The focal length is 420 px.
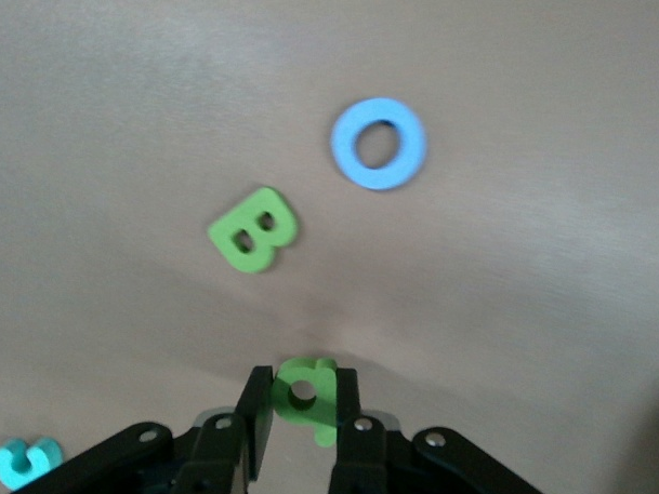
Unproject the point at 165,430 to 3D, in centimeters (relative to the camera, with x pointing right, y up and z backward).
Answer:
(-4.5, -5.0, -11.3)

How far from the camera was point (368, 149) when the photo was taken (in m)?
0.161

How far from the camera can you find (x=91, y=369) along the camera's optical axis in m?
0.181

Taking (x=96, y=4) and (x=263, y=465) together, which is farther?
(x=263, y=465)

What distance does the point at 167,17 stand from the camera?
0.507 ft

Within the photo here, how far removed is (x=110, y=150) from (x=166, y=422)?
118 mm

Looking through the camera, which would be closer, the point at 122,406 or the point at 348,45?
the point at 348,45

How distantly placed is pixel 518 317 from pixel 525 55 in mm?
101

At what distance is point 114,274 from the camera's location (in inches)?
6.80

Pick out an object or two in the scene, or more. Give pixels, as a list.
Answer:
- small green letter [305, 389]

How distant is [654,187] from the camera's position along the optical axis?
16.1 cm

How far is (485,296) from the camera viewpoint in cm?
17.0

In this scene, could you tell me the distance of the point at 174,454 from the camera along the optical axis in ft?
0.363

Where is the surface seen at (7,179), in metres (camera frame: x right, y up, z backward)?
(-0.129, 0.027, -0.167)

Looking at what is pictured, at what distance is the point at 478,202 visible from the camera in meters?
0.163

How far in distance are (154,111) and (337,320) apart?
0.109 metres

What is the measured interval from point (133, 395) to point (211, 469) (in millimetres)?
110
